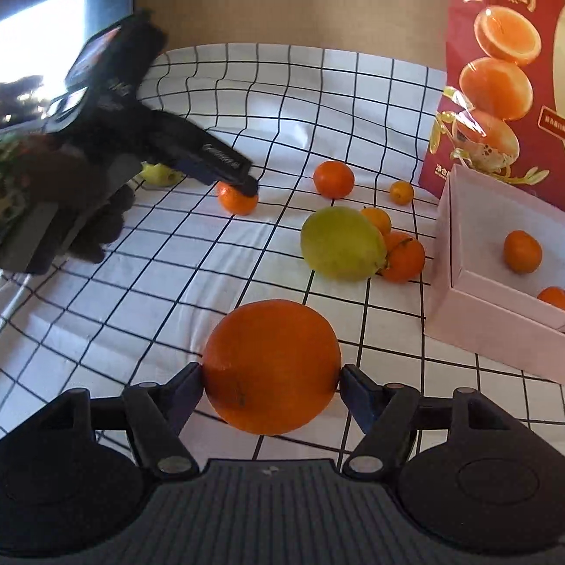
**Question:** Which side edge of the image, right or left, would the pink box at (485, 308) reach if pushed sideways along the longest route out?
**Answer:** left

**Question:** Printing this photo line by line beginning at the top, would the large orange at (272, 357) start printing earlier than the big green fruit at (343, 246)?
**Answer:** no

